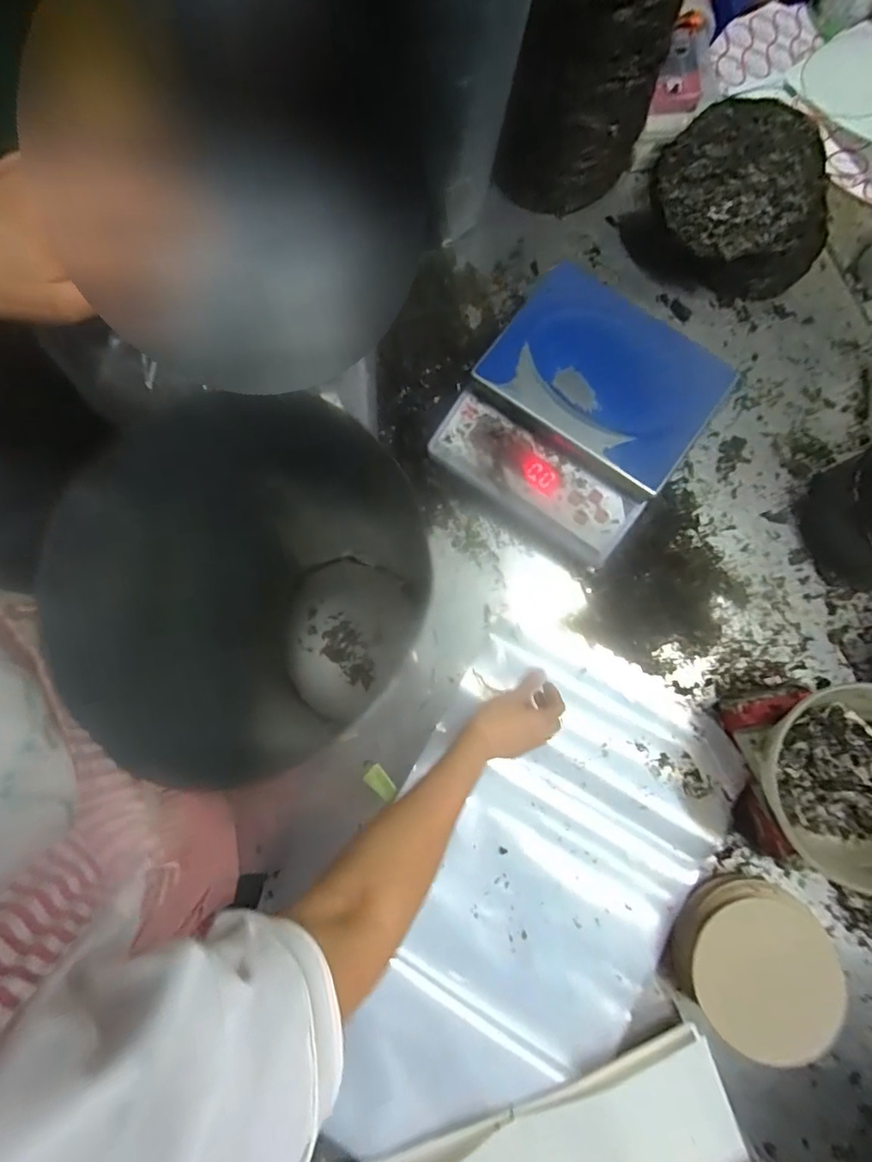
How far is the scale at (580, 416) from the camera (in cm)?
73.1
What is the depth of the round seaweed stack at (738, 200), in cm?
80.6
